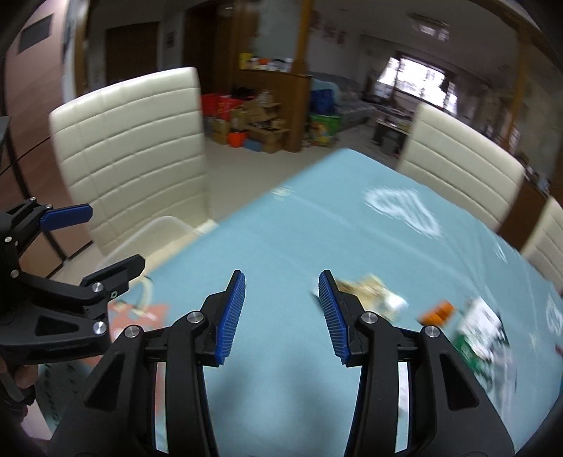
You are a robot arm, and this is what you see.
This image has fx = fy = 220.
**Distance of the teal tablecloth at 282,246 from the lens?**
10.6 in.

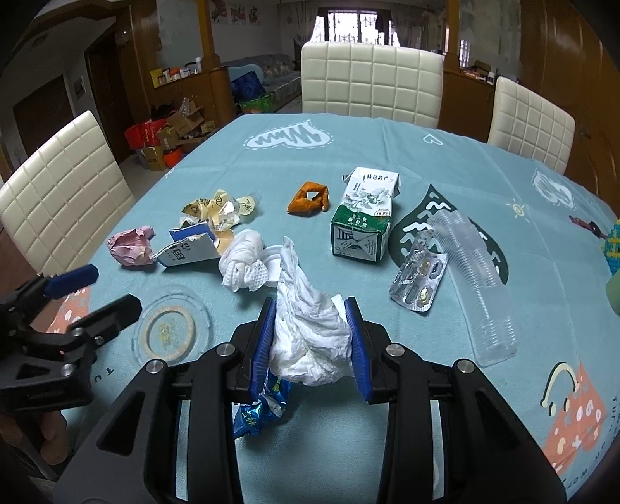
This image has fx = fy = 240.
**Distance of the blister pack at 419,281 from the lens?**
7.7 in.

